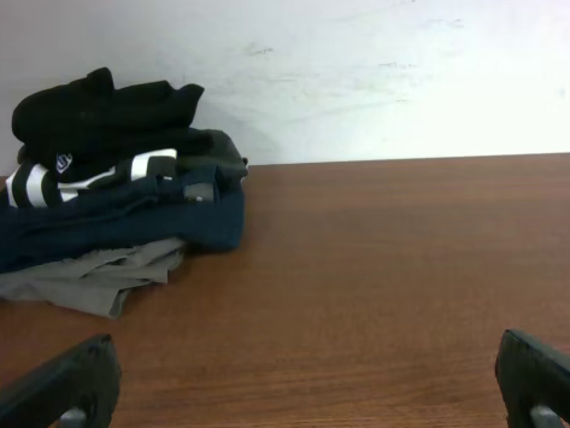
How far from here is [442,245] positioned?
1.336 ft

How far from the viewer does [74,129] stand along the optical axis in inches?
16.02

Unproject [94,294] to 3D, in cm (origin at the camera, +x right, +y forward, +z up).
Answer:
(-16.2, 34.4, -6.9)

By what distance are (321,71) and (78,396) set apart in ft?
1.754

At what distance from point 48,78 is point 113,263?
1.165ft

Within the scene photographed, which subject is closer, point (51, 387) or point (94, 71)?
point (51, 387)

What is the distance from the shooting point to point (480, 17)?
51.2cm

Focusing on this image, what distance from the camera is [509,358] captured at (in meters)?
0.087

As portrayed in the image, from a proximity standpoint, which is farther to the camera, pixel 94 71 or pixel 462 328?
pixel 94 71

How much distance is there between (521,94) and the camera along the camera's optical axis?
1.836 feet

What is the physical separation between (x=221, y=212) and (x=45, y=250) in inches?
6.27

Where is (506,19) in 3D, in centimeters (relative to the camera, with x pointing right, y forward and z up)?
(30.4, 51.2, 26.6)

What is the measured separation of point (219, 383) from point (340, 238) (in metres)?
0.206

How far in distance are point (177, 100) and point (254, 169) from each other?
175 mm

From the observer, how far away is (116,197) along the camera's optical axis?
37.3 cm

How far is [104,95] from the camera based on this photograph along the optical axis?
0.481 meters

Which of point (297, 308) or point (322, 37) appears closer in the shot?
point (297, 308)

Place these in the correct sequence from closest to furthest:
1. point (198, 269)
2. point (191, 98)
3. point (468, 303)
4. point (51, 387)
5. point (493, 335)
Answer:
point (51, 387), point (493, 335), point (468, 303), point (198, 269), point (191, 98)

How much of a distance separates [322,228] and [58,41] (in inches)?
17.25

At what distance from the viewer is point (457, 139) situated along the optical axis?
1.955ft

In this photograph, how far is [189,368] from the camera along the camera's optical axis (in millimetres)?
298

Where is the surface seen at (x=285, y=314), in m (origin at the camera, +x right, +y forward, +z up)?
(0.001, 0.339, -0.086)

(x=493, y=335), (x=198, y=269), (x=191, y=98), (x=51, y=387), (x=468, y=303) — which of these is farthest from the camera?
(x=191, y=98)
